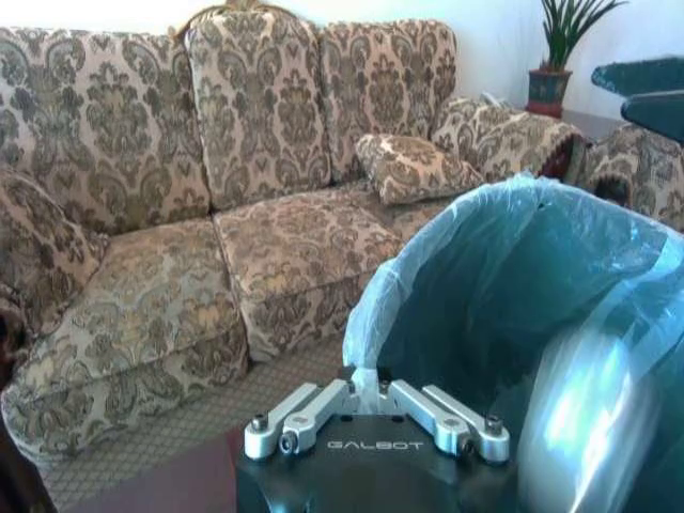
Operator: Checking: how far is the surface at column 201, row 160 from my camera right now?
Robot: The surface at column 201, row 160 sits about 1.376 meters away.
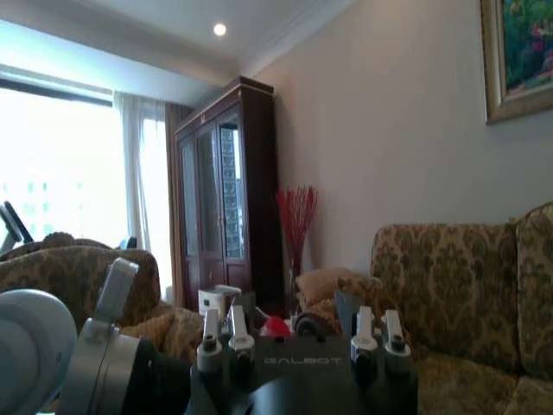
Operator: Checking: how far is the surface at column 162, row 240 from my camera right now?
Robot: The surface at column 162, row 240 sits about 3.790 meters away.
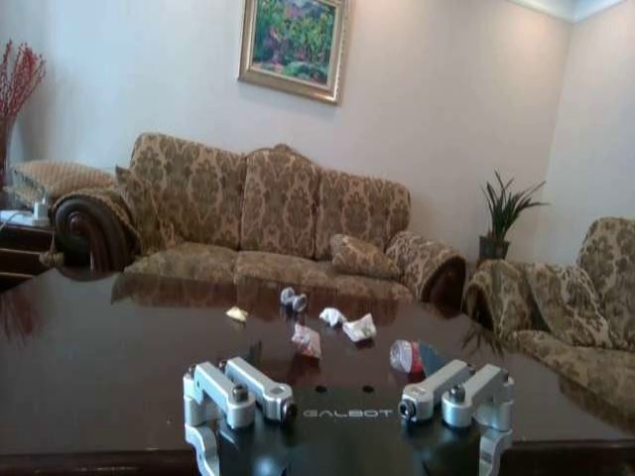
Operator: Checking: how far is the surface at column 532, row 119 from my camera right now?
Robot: The surface at column 532, row 119 sits about 3.087 meters away.
